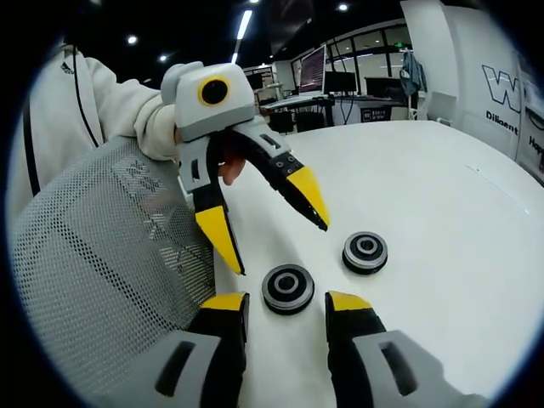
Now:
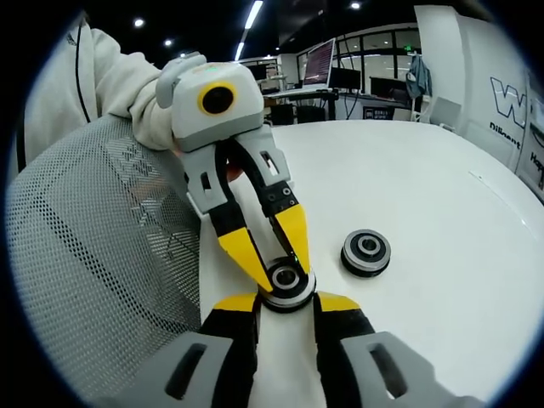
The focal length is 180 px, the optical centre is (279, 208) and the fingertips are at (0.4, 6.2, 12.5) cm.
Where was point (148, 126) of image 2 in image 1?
[151, 137]
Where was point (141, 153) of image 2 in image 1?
[147, 168]
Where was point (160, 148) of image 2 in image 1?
[164, 158]
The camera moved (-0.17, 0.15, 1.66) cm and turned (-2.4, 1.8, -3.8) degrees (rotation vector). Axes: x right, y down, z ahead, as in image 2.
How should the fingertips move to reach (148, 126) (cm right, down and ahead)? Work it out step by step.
Same point in image 1: (151, 137)
Lens distortion: too large to triangulate
Estimated depth ≈ 17.2 cm
Right of the camera ≈ -17.4 cm
Down from the camera ≈ -10.9 cm
From the fingertips = (right, down, depth) - fingertips = (-17.4, -10.9, 17.2) - (0.4, 6.2, 12.5) = (-17.8, -17.1, 4.7) cm
If I closed now, would that point be between the fingertips? no
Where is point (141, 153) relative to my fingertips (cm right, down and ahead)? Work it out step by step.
Same point in image 1: (147, 168)
Lens distortion: too large to triangulate
Estimated depth ≈ 17.9 cm
Right of the camera ≈ -18.4 cm
Down from the camera ≈ -7.4 cm
From the fingertips = (right, down, depth) - fingertips = (-18.4, -7.4, 17.9) - (0.4, 6.2, 12.5) = (-18.8, -13.6, 5.4) cm
If I closed now, would that point be between the fingertips? no
